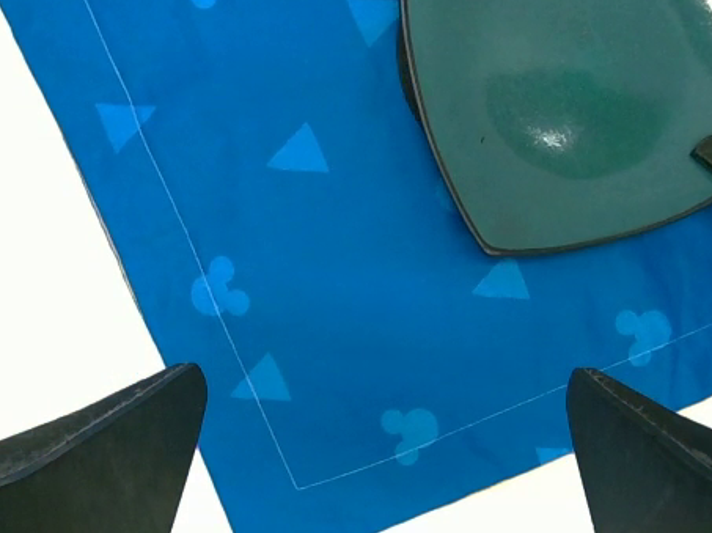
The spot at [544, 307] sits 36.1cm from the camera.
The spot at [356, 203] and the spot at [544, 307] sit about 12.8cm from each other.
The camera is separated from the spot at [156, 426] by 12.3cm.
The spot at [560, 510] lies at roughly 36.6cm from the camera.
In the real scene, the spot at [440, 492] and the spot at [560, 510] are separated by 7.8cm, point to point.
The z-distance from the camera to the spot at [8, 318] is 37.0cm.
